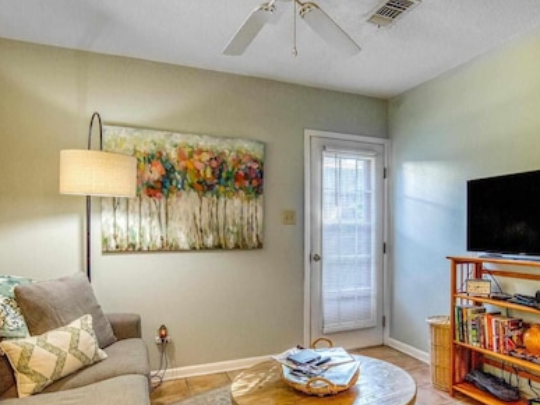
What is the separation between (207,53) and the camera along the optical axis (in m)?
3.17

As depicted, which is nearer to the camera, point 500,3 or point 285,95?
point 500,3

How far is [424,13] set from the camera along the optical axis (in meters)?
2.38

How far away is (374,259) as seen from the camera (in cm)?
386

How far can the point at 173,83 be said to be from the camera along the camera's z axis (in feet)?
11.2

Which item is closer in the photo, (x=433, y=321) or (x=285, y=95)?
(x=433, y=321)

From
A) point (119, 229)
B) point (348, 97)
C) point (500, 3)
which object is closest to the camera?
point (500, 3)

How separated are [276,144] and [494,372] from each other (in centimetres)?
260

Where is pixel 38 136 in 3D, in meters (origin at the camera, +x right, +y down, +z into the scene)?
(-1.65, -0.47, 3.11)

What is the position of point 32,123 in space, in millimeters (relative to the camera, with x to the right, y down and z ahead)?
(-1683, -559, 3105)

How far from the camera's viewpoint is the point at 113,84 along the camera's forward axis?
3.27 m

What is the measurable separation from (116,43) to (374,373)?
2.88 meters

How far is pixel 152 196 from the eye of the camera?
3244 mm

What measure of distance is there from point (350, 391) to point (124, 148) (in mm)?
2462

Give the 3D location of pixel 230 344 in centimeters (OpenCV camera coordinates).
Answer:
(-32, 124, 339)

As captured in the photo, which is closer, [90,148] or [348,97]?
[90,148]

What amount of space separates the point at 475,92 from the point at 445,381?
2.27m

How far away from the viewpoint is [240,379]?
197 centimetres

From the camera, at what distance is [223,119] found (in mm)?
3497

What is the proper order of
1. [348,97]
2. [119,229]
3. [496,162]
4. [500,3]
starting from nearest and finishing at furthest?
[500,3] < [496,162] < [119,229] < [348,97]

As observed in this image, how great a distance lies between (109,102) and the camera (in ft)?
10.7

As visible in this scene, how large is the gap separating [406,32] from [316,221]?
178 cm

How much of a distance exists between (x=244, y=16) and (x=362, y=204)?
6.81ft
